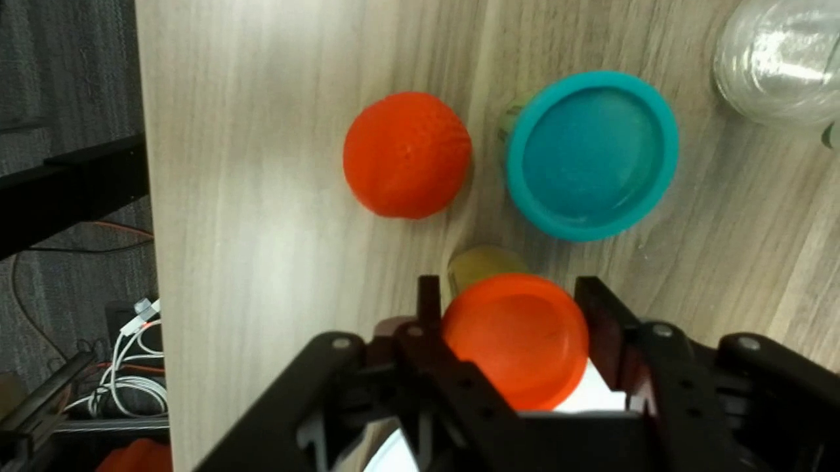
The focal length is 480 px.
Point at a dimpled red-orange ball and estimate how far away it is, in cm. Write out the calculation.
Pixel: (407, 143)
Edge pixels: (402, 217), (412, 92)
Size in the image = sqrt((412 - 402)^2 + (217 - 92)^2) = 125 px
Actual size: about 4.1 cm
Depth = focal length * actual size / size in the image = 480 * 4.1 / 125 = 15.7 cm
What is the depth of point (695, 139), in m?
0.20
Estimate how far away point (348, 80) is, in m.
0.18
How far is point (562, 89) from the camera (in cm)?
13.4
